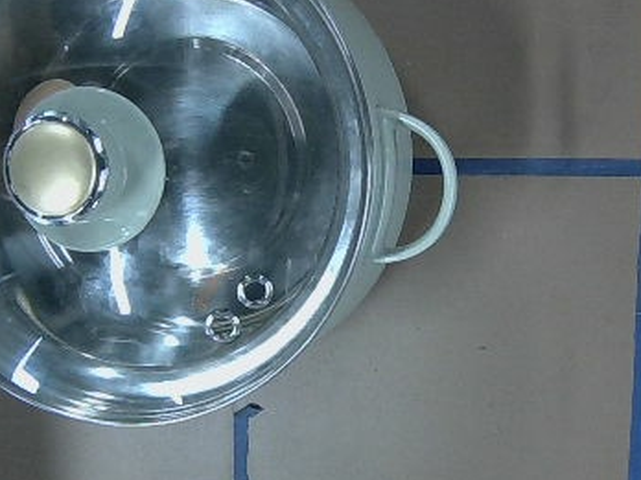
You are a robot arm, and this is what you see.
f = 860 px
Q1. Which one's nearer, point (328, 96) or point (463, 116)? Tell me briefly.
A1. Point (328, 96) is nearer the lens.

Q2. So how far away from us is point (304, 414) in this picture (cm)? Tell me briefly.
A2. Roughly 54.2 cm from the viewpoint.

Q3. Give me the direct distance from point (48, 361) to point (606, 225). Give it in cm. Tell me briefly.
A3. Close to 31.4 cm.

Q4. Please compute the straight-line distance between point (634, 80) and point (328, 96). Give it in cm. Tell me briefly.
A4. Just about 19.5 cm.

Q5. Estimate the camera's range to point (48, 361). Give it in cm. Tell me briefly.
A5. 43.8 cm or so.

